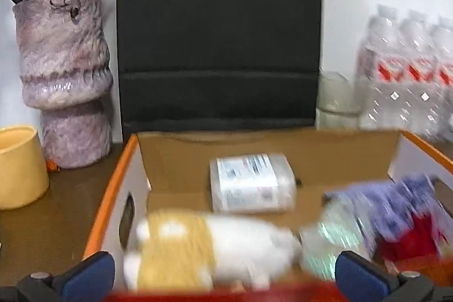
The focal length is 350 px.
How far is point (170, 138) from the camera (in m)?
0.373
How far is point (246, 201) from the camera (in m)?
0.338
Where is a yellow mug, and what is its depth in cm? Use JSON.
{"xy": [9, 169], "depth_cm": 34.6}
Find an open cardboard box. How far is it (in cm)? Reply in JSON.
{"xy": [116, 183], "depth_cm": 27.5}
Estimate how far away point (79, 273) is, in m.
0.110
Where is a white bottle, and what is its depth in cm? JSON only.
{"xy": [251, 183], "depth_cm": 33.5}
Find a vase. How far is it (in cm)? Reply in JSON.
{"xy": [65, 76], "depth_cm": 39.2}
